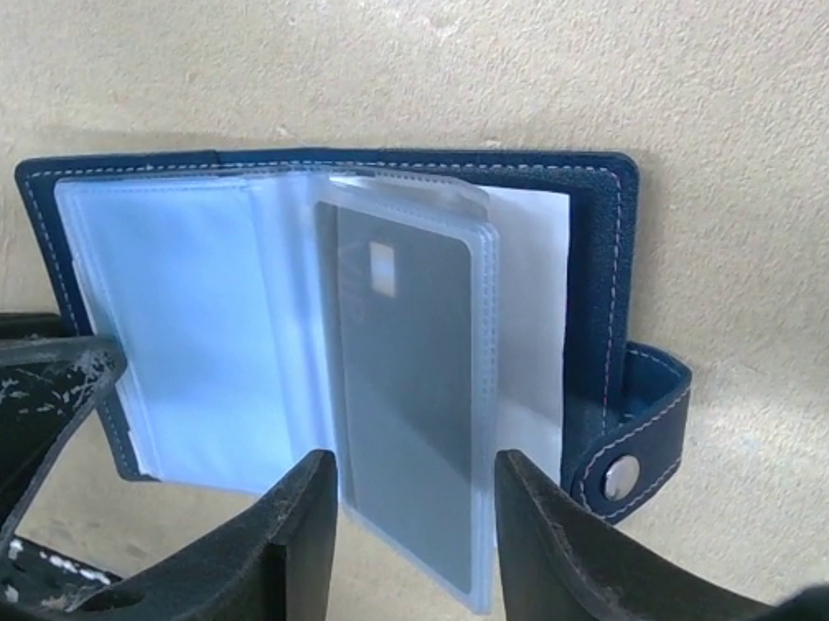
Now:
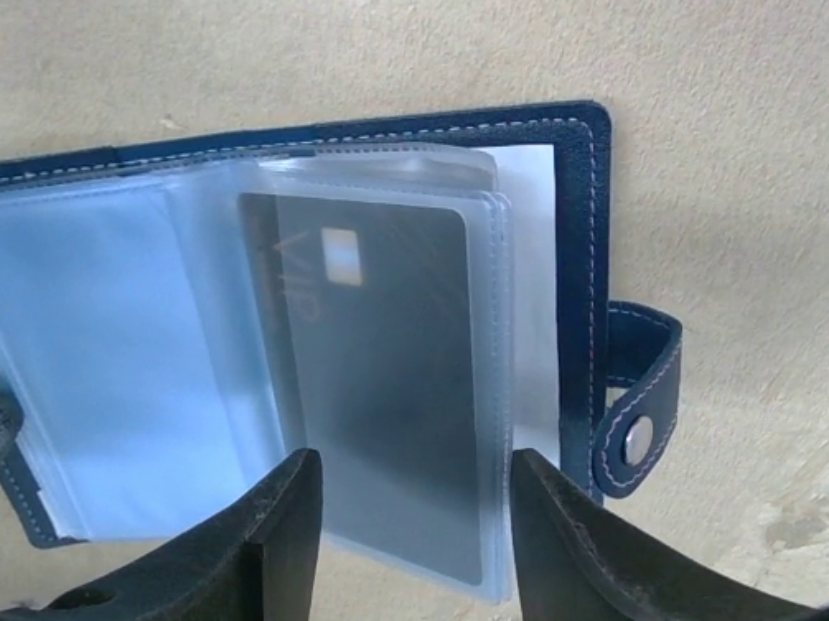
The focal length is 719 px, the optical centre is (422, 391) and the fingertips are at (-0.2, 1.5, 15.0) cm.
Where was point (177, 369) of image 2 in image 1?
[247, 348]
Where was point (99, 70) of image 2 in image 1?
[232, 83]
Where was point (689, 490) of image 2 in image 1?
[749, 536]
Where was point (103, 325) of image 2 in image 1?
[192, 300]
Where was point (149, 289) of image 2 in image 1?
[230, 275]
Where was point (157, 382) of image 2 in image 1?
[230, 356]
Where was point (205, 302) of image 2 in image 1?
[274, 294]
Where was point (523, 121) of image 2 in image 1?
[558, 165]
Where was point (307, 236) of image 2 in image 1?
[359, 247]
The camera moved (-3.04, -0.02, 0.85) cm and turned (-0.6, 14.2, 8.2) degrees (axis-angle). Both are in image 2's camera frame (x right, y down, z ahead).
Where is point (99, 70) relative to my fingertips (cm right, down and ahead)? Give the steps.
Same point in image 1: (232, 83)
Lens distortion: small
Corrected for the turn = (232, 83) rotated by (0.6, -14.2, -8.2) degrees = (-28, 86)
Parallax in x = -28 − 99 = -127 px
Pixels from centre = -28 − 422 = -450 px
Depth = (focal length × move right − pixels from centre × move ahead) / parallax = (719 × (-3.04) − (-450) × 0.85) / (-127) = (-2185.76 − (-382.5)) / (-127) = -1803.26 / (-127) = 14.2 cm
Right of the camera = (x − centre x) × depth / focal length = (99 − 422) × 14.2 / 719 = -6.4 cm
Down from the camera = (y − centre y) × depth / focal length = (70 − 391) × 14.2 / 719 = -6.3 cm
From the fingertips = (right, down, depth) − fingertips = (-6.4, -6.3, 14.2) − (-0.2, 1.5, 15.0) = (-6.2, -7.8, -0.8) cm
Is that point where the fingertips would close? no
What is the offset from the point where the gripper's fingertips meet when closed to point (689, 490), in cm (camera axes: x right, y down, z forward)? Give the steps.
Same point in image 1: (749, 536)
Lens distortion: small
Corrected for the turn = (749, 536) rotated by (0.6, -14.2, -8.2) degrees = (567, 485)
Parallax in x = 567 − 689 = -122 px
Pixels from centre = 567 − 422 = 145 px
Depth = (focal length × move right − pixels from centre × move ahead) / parallax = (719 × (-3.04) − 145 × 0.85) / (-122) = (-2185.76 − 123.25) / (-122) = -2309.01 / (-122) = 18.9 cm
Right of the camera = (x − centre x) × depth / focal length = (689 − 422) × 18.9 / 719 = 7.0 cm
Down from the camera = (y − centre y) × depth / focal length = (490 − 391) × 18.9 / 719 = 2.6 cm
From the fingertips = (right, down, depth) − fingertips = (7.0, 2.6, 18.9) − (-0.2, 1.5, 15.0) = (7.2, 1.1, 3.9) cm
Is that point where the fingertips would close? no
